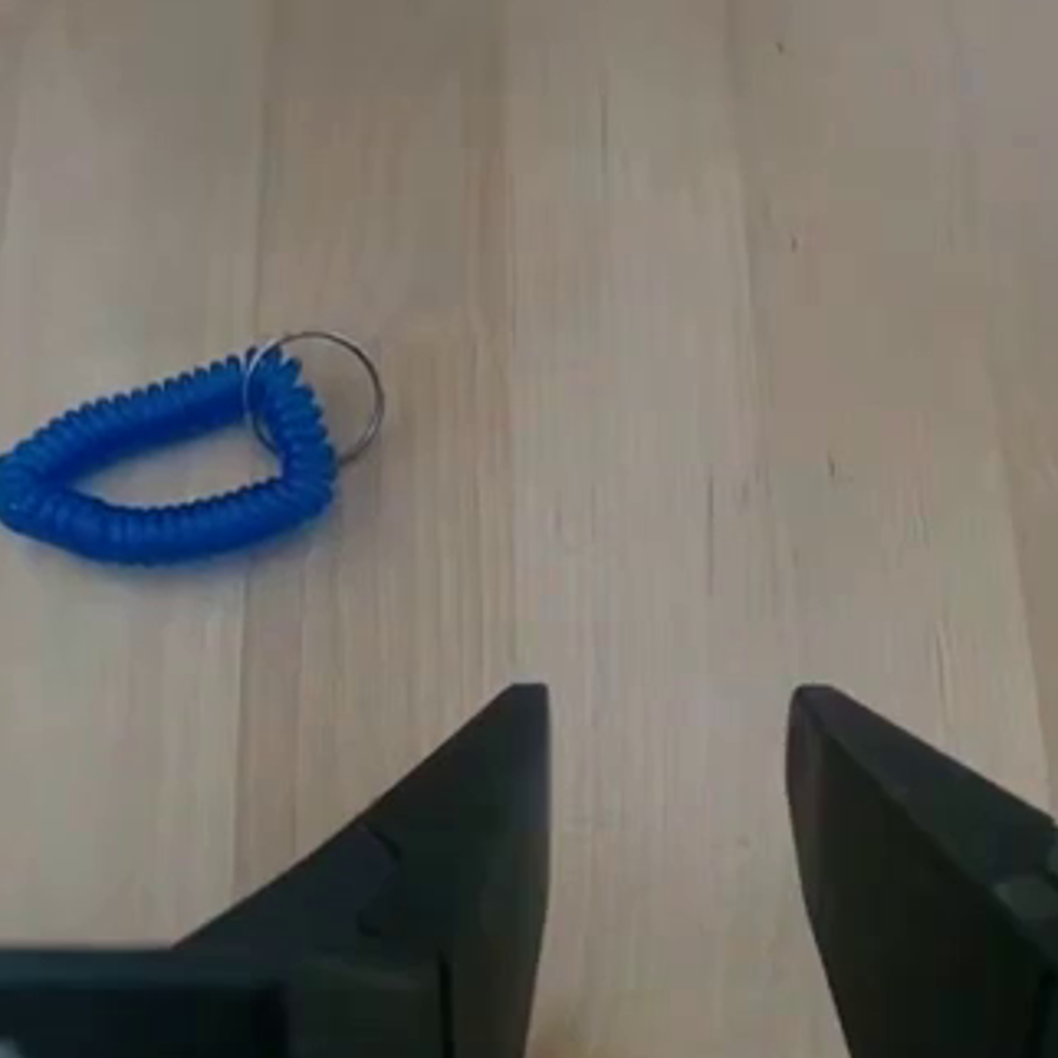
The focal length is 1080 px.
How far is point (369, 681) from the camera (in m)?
0.182
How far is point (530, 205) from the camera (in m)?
0.208
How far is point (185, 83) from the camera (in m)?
0.208
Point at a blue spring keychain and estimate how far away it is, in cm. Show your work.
Position in the image: (248, 386)
Edges: (11, 528), (385, 401)
Apparent size = √((385 − 11)² + (528 − 401)²) = 395 px
Physical size ≈ 6.6 cm
Depth = focal length × physical size ÷ apparent size = 1080 × 6.6 ÷ 395 = 18.0 cm
